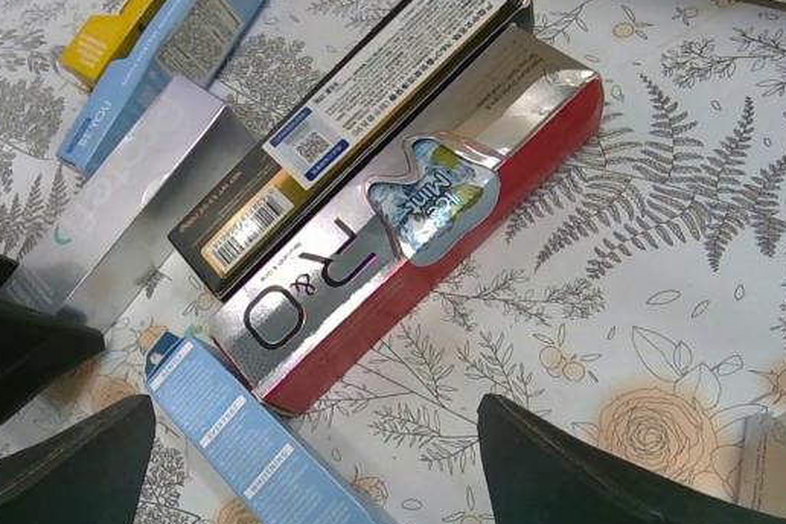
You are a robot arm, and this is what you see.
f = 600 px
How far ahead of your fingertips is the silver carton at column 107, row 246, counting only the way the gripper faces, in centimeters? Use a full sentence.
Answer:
The fingertips would draw level with the silver carton at column 107, row 246 after a forward move of 14.4 cm.
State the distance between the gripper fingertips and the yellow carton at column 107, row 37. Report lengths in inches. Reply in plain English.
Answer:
Straight-line range from the fingertips to the yellow carton at column 107, row 37: 12.0 in.
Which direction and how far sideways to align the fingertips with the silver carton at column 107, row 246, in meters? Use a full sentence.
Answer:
The lateral shift required before the jaws line up with the silver carton at column 107, row 246 is 0.105 m to the left.
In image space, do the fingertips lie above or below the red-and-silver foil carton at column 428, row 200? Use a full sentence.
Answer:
In the image, the fingertips are below the red-and-silver foil carton at column 428, row 200.
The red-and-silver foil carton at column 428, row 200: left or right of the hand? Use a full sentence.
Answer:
Relative to the gripper, the red-and-silver foil carton at column 428, row 200 is on the right.
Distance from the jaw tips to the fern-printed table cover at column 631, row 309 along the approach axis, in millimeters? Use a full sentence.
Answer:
Counting only the direction the gripper points, the fern-printed table cover at column 631, row 309 is ahead of the jaw tips by 82 mm.
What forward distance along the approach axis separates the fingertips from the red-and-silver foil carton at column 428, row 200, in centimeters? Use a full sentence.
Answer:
In the gripper's forward direction, the gap from the tips to the red-and-silver foil carton at column 428, row 200 measures 11.5 cm.
